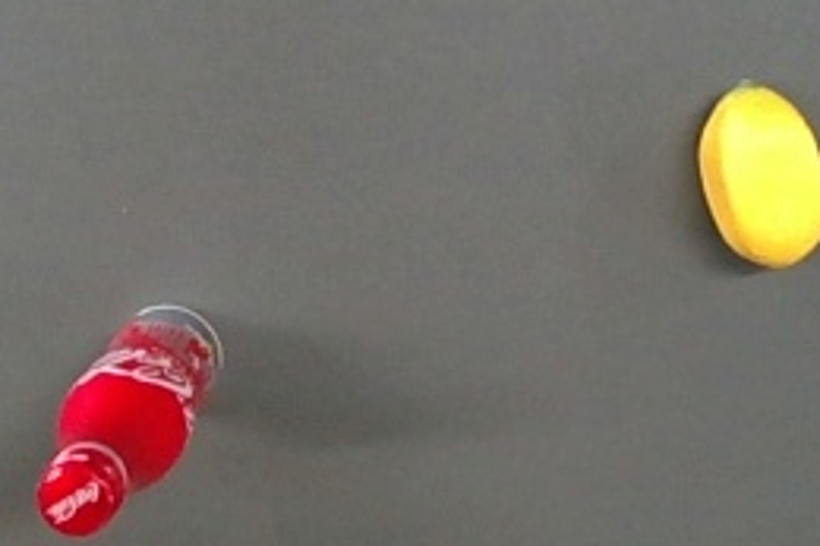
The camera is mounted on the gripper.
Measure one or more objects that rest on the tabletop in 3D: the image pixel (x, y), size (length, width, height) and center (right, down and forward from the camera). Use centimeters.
1. red soda bottle: [124, 424]; [4.5, 4.3, 17.8]; [-11.0, 5.0, 50.2] cm

